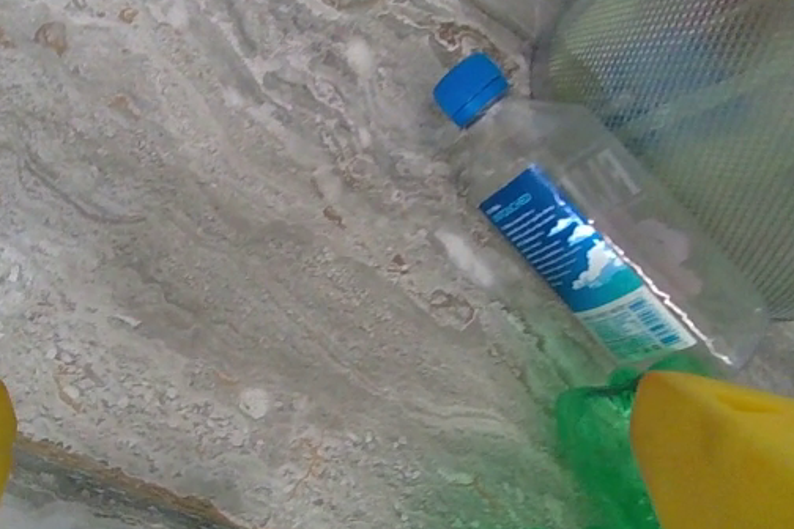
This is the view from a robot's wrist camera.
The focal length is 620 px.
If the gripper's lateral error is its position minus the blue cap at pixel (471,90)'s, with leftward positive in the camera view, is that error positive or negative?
Positive
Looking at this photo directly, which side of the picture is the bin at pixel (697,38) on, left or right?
Right
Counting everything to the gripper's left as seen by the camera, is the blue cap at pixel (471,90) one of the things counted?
No
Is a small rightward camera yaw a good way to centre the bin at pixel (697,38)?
Yes
